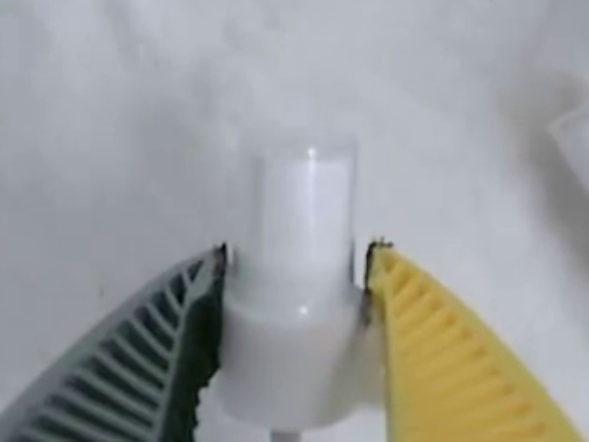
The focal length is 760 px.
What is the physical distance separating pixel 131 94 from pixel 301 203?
8.2 centimetres

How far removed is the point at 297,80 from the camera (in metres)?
0.176

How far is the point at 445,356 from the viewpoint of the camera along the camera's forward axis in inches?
4.24

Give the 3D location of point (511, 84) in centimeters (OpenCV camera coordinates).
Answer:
(4.8, -3.0, 16.5)

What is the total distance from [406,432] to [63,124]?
0.418 feet

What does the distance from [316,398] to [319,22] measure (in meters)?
0.090

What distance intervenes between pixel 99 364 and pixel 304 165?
1.64 inches

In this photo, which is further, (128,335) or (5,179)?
(5,179)

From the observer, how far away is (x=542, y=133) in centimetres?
16.4

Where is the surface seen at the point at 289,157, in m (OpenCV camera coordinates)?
(-0.001, -0.010, 0.120)

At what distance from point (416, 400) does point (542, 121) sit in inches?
3.40

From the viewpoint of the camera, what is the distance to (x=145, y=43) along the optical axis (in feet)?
0.606

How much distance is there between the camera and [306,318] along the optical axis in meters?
0.119

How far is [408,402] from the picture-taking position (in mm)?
99

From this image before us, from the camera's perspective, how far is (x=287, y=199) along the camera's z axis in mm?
120

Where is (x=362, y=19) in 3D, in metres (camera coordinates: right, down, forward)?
(0.016, -0.046, 0.173)

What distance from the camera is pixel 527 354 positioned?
0.536 feet

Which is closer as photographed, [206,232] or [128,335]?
[128,335]

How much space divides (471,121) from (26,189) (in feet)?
0.356

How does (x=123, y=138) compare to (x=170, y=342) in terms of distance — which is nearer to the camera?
(x=170, y=342)

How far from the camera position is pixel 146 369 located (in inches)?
4.06
